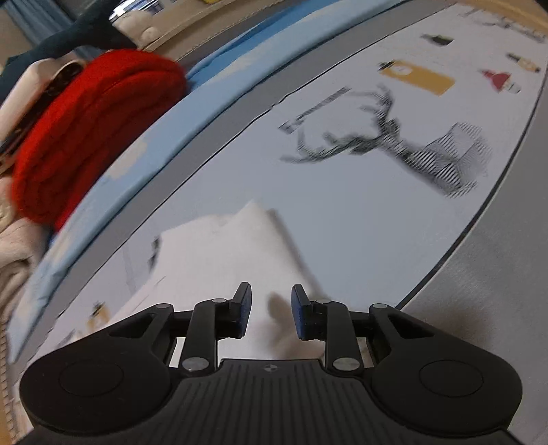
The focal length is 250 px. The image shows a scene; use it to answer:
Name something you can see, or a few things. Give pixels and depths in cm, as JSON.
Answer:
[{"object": "striped deer", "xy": [404, 144], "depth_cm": 24.2}, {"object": "small white garment", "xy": [225, 253], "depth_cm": 26.9}]

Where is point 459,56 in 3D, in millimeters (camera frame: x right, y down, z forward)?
(322, -296, 270)

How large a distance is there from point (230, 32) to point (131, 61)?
53.1 centimetres

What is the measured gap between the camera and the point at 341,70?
0.36 metres

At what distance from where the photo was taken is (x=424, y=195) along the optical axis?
0.21 m

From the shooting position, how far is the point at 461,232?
0.18m

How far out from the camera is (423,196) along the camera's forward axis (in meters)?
0.21

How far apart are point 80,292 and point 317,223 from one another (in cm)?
44.3

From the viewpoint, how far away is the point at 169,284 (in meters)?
0.29

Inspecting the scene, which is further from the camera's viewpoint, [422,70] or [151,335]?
[422,70]

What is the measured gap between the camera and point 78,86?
15.86 inches

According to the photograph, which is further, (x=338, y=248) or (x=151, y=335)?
(x=338, y=248)

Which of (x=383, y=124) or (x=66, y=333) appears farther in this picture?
(x=66, y=333)

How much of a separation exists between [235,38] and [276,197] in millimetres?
688

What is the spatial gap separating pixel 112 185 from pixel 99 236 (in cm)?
11.4

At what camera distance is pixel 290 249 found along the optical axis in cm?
24.2

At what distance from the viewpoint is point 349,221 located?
0.23 meters

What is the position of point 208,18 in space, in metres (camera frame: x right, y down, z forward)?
(-0.264, -0.887, 0.780)
